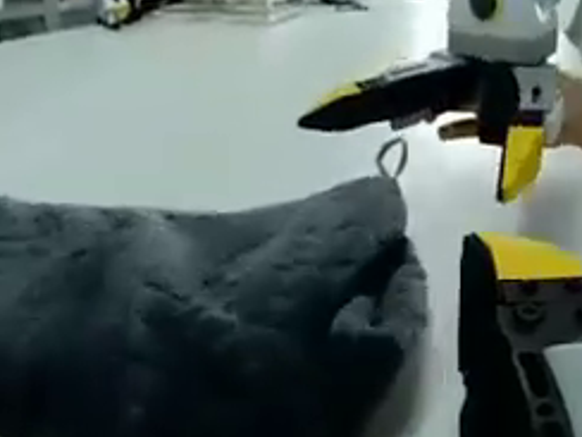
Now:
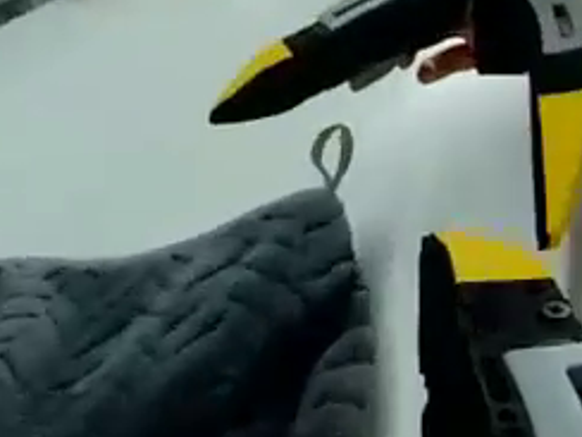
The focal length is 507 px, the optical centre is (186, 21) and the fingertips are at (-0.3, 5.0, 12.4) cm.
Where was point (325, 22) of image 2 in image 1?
[385, 77]
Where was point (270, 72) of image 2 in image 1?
[342, 101]
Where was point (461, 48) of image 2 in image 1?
[471, 121]
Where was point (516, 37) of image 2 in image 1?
[506, 112]
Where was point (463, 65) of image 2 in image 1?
[470, 133]
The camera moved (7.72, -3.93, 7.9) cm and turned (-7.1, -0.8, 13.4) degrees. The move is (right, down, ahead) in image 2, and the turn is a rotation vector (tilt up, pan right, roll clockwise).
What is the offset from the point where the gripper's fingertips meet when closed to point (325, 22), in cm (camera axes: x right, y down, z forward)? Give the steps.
Match in image 1: (385, 77)
Lens distortion: too large to triangulate
Depth ≈ 23.7 cm
Right of the camera ≈ 6.7 cm
Down from the camera ≈ 0.1 cm
Offset = (right, down, depth) − fingertips = (6.7, 0.1, 23.7) − (-0.3, 5.0, 12.4) = (7.0, -4.9, 11.3) cm
Between the fingers? no
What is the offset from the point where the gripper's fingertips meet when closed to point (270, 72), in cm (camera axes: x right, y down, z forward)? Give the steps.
Match in image 1: (342, 101)
Lens distortion: too large to triangulate
Depth ≈ 22.5 cm
Right of the camera = (x − centre x) × depth ÷ focal length = (270 − 186) × 22.5 ÷ 507 = 3.7 cm
Down from the camera = (y − centre y) × depth ÷ focal length = (72 − 21) × 22.5 ÷ 507 = 2.3 cm
Offset = (right, down, depth) − fingertips = (3.7, 2.3, 22.5) − (-0.3, 5.0, 12.4) = (4.0, -2.7, 10.1) cm
Between the fingers? no
